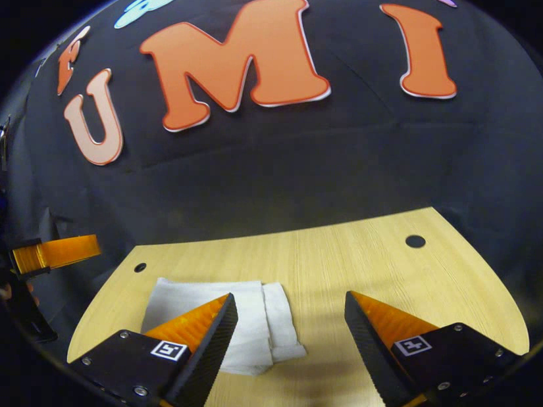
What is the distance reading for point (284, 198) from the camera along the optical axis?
20.47 inches

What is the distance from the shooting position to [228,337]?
0.361ft

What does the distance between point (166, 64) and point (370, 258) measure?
26.43 inches

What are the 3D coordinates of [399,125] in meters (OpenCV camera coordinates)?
(0.274, -0.195, 0.365)

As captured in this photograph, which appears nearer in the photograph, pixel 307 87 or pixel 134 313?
pixel 307 87

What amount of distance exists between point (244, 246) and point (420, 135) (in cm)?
57.6

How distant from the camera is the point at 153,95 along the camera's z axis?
1.144 ft

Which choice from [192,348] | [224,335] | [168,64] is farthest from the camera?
[168,64]

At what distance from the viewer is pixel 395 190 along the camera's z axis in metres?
0.48

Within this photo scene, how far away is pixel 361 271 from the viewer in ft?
1.35

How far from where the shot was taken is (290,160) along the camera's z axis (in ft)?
1.47

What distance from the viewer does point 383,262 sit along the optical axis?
0.42 metres

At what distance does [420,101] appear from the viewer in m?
0.32

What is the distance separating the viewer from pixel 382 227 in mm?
539

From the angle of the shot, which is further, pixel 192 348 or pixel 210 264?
pixel 210 264

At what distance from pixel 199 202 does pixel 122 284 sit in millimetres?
429

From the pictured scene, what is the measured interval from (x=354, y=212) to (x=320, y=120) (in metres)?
0.31

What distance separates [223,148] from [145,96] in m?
0.24

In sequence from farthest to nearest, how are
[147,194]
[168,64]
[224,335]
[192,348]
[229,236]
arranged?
[229,236], [147,194], [168,64], [224,335], [192,348]

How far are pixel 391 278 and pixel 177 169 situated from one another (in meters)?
0.57

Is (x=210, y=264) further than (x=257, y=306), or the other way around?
(x=210, y=264)

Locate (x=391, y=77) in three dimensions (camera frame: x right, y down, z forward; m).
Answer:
(0.234, -0.290, 0.300)

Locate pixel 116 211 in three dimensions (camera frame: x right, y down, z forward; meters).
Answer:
(-0.525, 0.027, 0.572)
